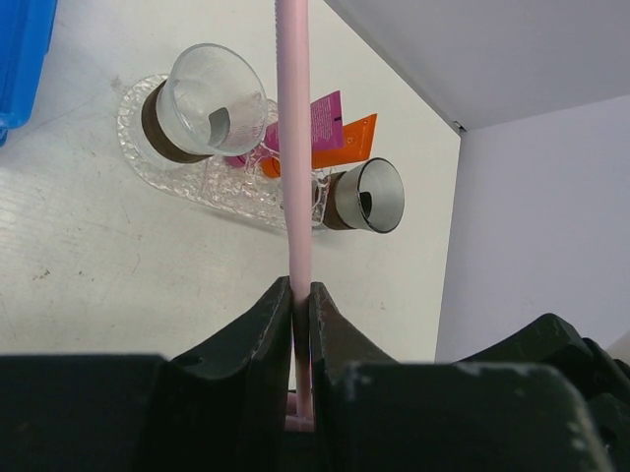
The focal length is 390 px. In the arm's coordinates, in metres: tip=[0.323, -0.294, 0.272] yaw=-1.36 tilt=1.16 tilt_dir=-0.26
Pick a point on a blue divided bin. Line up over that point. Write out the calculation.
Blue divided bin: at (27, 20)
Where the gripper would land: (93, 272)
Error right in the picture ≈ -0.068 m
Error up in the picture ≈ 0.153 m
Picture right, in the arm's axes = (cos(yaw), sin(yaw)) = (cos(-1.36), sin(-1.36)) = (0.209, -0.978)
Picture up, in the arm's axes = (-sin(yaw), cos(yaw)) = (0.978, 0.209)
Move = error right × picture right + error up × picture up = -0.068 × (0.209, -0.978) + 0.153 × (0.978, 0.209) = (0.135, 0.098) m
New position = tip + move = (0.323, -0.294) + (0.135, 0.098) = (0.458, -0.196) m
Distance to move = √(0.135² + 0.098²) = 0.167 m
Already lined up (within 0.02 m)? 0.167 ≥ 0.02, so no
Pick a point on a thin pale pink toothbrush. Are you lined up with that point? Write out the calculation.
Thin pale pink toothbrush: at (291, 88)
Where the gripper would land: (93, 272)
Error right in the picture ≈ -0.034 m, ignoring height (the point only appears right of the landing spot because of the viewpoint)
Error up in the picture ≈ 0.057 m
Picture right, in the arm's axes = (cos(yaw), sin(yaw)) = (cos(-1.36), sin(-1.36)) = (0.209, -0.978)
Picture up, in the arm's axes = (-sin(yaw), cos(yaw)) = (0.978, 0.209)
Move = error right × picture right + error up × picture up = -0.034 × (0.209, -0.978) + 0.057 × (0.978, 0.209) = (0.049, 0.045) m
New position = tip + move = (0.323, -0.294) + (0.049, 0.045) = (0.372, -0.249) m
Distance to move = √(0.049² + 0.045²) = 0.067 m
Lined up (within 0.02 m)? 0.067 ≥ 0.02, so no
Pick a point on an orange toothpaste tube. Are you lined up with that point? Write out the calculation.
Orange toothpaste tube: at (359, 132)
Where the gripper would land: (93, 272)
Error right in the picture ≈ 0.165 m
Error up in the picture ≈ 0.127 m
Picture right, in the arm's axes = (cos(yaw), sin(yaw)) = (cos(-1.36), sin(-1.36)) = (0.209, -0.978)
Picture up, in the arm's axes = (-sin(yaw), cos(yaw)) = (0.978, 0.209)
Move = error right × picture right + error up × picture up = 0.165 × (0.209, -0.978) + 0.127 × (0.978, 0.209) = (0.159, -0.135) m
New position = tip + move = (0.323, -0.294) + (0.159, -0.135) = (0.482, -0.429) m
Distance to move = √(0.159² + (-0.135)²) = 0.209 m
Lined up (within 0.02 m)? 0.209 ≥ 0.02, so no
